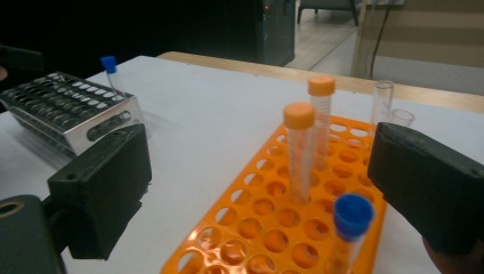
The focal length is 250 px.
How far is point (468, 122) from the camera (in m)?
0.33
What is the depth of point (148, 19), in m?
1.11
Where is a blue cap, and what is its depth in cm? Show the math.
Location: (353, 208)
Edge pixels: (339, 236), (361, 196)
Size in the image = √((361 - 339)² + (236 - 196)²) = 46 px
True size ≈ 2.0 cm
Depth = focal length × true size / size in the image = 250 × 2.0 / 46 = 10.9 cm
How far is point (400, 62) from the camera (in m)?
1.56
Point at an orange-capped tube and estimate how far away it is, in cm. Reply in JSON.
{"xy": [299, 113], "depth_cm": 16.0}
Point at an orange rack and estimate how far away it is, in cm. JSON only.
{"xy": [259, 234], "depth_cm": 18.6}
